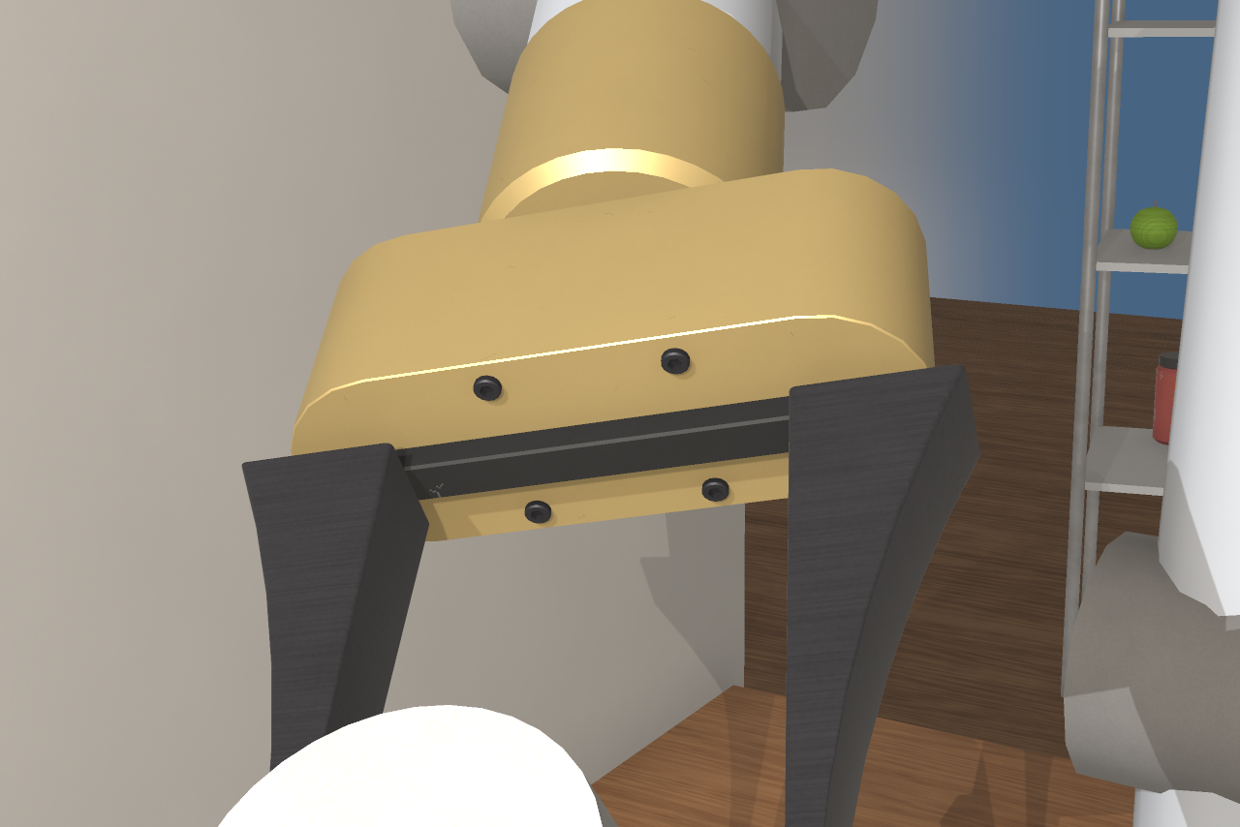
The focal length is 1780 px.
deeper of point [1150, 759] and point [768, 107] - point [1150, 759]
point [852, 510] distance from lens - 27.7cm
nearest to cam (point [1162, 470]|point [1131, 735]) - point [1131, 735]
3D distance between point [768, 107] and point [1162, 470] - 221.8cm
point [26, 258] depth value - 51.0cm
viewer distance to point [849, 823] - 25.3cm
